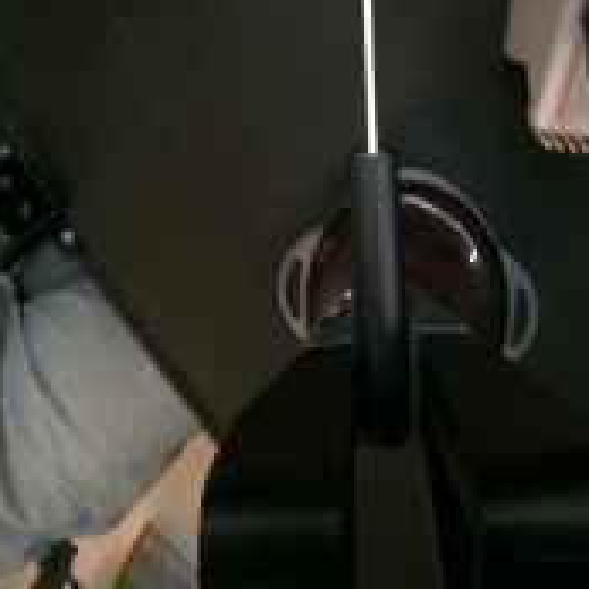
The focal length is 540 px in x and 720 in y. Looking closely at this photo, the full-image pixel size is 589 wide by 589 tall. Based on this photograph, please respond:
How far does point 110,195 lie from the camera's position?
390mm

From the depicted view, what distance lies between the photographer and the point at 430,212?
27.9cm

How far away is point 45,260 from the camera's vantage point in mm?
669

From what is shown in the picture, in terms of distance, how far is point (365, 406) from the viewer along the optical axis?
12.0 cm

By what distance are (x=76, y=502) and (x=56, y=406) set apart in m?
0.096

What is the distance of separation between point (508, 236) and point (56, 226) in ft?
1.028

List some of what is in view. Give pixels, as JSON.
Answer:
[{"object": "knife", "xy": [369, 32]}]

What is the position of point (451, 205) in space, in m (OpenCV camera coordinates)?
(0.084, -0.035, 0.278)

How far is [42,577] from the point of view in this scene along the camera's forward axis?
32.97 inches

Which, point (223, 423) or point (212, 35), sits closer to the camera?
point (212, 35)

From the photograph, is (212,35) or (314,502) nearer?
(314,502)

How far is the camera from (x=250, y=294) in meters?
0.385

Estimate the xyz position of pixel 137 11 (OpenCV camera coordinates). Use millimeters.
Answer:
(-101, -138, 352)

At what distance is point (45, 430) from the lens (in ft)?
2.011

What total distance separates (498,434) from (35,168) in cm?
39.2

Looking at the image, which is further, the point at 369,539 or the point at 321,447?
the point at 369,539

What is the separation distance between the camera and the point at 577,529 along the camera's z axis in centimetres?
6.9

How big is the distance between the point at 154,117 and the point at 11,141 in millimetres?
110
